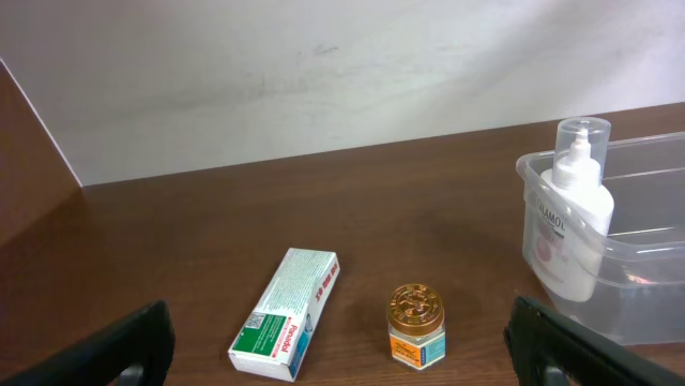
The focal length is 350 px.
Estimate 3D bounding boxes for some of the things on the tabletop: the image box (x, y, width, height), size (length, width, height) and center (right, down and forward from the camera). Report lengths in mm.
- small jar with brown lid: [387, 284, 58, 86], [36, 36, 52], [54, 101, 250] mm

